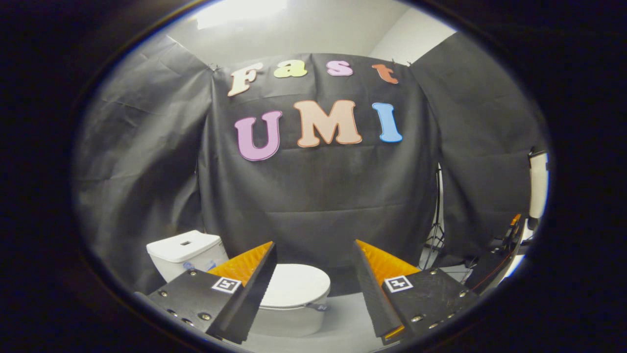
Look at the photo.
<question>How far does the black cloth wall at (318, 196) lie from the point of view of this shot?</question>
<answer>Maybe 824 mm.</answer>
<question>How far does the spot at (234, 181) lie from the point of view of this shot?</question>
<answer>Maybe 859 mm.</answer>
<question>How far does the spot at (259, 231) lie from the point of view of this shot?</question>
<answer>Maybe 819 mm.</answer>
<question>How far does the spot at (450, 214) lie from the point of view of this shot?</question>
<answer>Maybe 747 mm.</answer>
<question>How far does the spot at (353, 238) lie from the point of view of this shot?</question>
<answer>Maybe 791 mm.</answer>
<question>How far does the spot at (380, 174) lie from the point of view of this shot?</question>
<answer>Maybe 831 mm.</answer>
